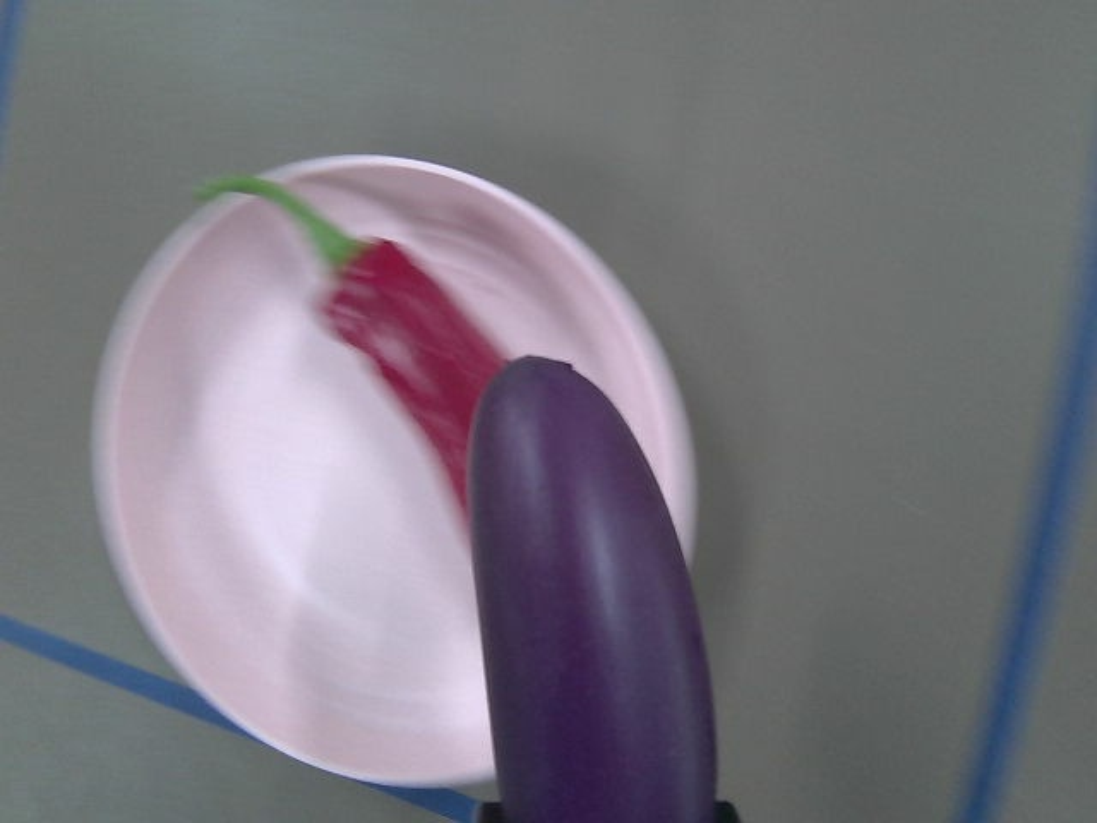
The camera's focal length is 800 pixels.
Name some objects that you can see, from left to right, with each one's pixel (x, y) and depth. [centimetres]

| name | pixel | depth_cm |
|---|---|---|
| pink bowl | [273, 518] | 28.0 |
| red chili pepper | [384, 306] | 25.9 |

